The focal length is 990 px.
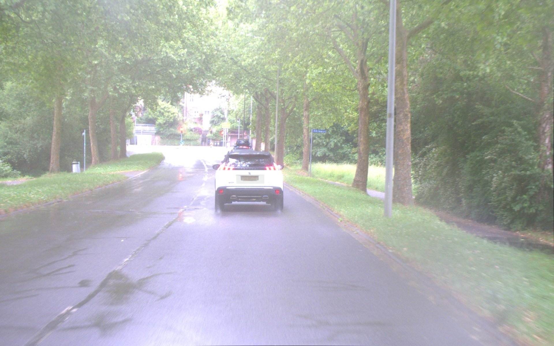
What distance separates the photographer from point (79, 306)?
9.40m

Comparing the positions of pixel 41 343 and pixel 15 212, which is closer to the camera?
pixel 41 343

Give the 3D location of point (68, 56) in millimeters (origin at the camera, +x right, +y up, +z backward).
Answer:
(-8719, 4754, -41675)

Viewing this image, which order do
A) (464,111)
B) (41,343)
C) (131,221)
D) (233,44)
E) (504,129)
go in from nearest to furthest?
(41,343)
(131,221)
(504,129)
(464,111)
(233,44)

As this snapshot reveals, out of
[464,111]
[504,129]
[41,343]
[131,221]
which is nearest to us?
[41,343]

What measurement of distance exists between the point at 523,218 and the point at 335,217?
16.0 metres

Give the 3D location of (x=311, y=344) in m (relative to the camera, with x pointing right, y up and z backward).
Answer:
(0.28, -1.36, -7.68)

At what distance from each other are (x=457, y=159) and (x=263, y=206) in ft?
77.4

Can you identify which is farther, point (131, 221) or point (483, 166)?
point (483, 166)

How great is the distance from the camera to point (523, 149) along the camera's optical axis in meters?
37.5

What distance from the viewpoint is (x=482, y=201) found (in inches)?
1580

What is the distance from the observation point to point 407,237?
1607 centimetres

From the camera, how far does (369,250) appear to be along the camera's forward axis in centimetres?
1508

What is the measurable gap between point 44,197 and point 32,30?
2177 cm

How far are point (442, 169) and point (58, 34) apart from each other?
20022mm

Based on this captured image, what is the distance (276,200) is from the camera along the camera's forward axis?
81.0 feet

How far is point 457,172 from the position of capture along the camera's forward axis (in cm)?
4524

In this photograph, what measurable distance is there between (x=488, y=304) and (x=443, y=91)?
3248 centimetres

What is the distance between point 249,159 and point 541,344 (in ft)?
56.7

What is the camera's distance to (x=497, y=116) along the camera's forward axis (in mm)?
36076

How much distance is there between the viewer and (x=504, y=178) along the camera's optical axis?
1399 inches

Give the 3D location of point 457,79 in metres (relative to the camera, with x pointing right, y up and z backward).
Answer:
(7.37, 3.64, -40.04)

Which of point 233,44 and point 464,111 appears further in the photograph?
point 233,44
